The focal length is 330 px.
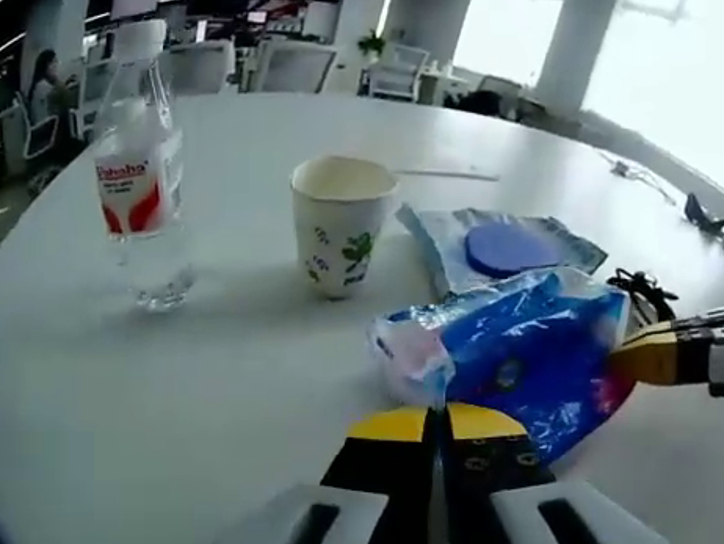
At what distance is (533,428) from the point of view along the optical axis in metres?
0.122

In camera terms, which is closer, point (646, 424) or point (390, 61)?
point (646, 424)

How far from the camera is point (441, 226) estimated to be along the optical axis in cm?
30.8

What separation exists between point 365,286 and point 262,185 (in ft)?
0.640

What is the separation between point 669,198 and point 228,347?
54.41 inches

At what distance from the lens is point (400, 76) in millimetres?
2791

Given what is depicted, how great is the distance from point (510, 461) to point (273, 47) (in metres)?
1.641

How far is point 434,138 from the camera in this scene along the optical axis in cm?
62.3

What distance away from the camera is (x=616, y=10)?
145.2 cm

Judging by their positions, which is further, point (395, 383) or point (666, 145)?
point (666, 145)

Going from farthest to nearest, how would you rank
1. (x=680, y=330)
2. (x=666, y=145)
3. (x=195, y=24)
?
(x=195, y=24) → (x=666, y=145) → (x=680, y=330)

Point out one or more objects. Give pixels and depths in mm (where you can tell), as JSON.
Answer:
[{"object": "clear water bottle", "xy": [138, 192]}, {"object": "white desk", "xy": [129, 380]}, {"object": "crumpled blue plastic bag", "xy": [521, 361], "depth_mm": 134}, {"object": "paper cup", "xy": [334, 223], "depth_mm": 188}]

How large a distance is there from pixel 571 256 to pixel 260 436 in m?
0.334

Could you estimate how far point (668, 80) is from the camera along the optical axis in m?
1.277

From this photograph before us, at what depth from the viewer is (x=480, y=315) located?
0.490 ft

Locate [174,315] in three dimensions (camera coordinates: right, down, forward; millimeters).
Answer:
(-131, 30, 202)

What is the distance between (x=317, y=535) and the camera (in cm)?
5.2

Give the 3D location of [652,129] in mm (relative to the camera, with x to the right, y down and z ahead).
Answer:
(2020, -1048, 1526)
